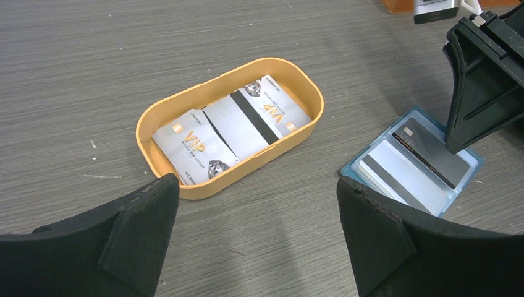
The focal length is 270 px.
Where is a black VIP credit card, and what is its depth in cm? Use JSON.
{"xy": [417, 139], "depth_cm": 31.3}
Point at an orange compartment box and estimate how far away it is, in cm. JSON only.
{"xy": [208, 92], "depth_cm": 28.8}
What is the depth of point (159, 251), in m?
0.121
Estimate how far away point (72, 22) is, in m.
0.360
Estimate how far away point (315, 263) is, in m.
0.245
